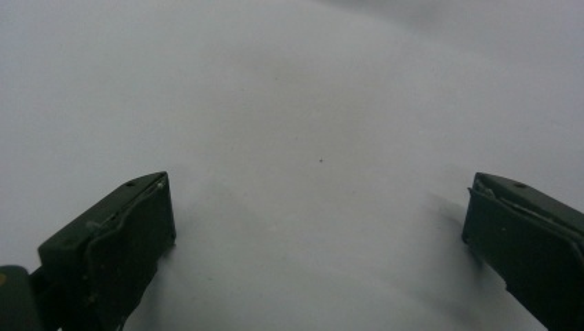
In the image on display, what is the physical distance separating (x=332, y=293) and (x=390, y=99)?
82 mm

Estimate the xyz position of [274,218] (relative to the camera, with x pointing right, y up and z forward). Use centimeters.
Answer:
(-0.6, -2.0, 11.0)

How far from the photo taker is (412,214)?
111 mm

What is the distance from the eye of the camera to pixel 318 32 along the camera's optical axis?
0.472 ft

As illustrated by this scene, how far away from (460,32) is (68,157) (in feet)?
0.60

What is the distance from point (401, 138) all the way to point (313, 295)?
2.76 inches

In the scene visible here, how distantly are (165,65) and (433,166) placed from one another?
0.407 feet

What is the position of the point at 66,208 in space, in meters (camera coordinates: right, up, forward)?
(-0.082, -0.016, 0.109)

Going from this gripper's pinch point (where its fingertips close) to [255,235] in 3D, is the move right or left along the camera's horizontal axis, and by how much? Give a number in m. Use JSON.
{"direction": "left", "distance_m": 0.022}

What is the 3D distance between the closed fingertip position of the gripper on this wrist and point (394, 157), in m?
0.03

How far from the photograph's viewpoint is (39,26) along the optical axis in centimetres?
14.5

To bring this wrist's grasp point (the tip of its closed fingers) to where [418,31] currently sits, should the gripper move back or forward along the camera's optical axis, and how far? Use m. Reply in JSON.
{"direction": "forward", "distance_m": 0.033}

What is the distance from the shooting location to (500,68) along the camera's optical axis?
0.14 m

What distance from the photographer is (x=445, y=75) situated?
0.13 metres

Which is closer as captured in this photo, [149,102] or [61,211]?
[61,211]

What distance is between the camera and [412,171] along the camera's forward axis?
4.62 inches

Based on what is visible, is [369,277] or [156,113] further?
[156,113]

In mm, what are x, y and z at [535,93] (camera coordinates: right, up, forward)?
(107, 32, 131)

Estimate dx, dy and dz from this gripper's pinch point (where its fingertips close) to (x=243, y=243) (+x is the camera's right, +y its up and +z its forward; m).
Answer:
(-0.026, -0.021, -0.006)

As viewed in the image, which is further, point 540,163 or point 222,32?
point 222,32

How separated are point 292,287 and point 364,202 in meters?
0.04

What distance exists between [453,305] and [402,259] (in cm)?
2.1

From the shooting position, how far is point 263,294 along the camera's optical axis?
0.327 feet

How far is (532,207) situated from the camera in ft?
0.23

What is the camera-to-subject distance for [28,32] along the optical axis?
0.14m
